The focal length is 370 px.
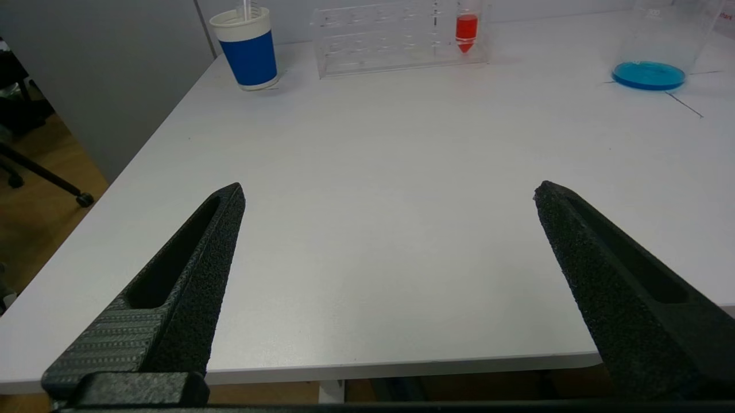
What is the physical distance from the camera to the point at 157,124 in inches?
34.50

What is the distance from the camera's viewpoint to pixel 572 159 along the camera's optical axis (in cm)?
33.3

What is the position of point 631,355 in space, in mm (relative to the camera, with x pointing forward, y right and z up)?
(76, 55, -31)

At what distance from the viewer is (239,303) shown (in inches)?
9.98

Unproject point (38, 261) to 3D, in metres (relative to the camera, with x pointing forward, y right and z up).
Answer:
(1.460, -1.294, -0.229)

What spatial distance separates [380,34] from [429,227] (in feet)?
1.268

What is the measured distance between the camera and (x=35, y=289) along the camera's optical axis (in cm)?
28.3

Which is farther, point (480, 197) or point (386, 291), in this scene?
point (480, 197)

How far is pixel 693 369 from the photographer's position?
0.061 m

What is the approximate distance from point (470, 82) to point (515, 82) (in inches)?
2.15

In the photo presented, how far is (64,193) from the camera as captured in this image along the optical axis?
1.769 metres

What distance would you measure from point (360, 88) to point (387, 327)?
1.144 feet

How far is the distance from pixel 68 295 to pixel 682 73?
0.627m

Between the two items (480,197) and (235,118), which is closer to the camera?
(480,197)

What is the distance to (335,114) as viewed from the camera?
1.449ft

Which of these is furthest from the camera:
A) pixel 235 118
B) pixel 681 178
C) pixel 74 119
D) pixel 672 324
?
pixel 74 119

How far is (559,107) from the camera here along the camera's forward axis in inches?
15.85

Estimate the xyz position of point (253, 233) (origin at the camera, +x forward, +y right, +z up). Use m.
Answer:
(0.304, -0.090, -0.025)

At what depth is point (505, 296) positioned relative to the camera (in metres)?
0.235

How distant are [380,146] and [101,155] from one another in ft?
2.964

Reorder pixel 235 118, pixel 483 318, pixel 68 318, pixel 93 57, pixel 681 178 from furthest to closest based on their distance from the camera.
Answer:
pixel 93 57 > pixel 235 118 > pixel 681 178 > pixel 68 318 > pixel 483 318

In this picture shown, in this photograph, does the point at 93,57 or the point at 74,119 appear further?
the point at 74,119

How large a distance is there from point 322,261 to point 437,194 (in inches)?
4.47
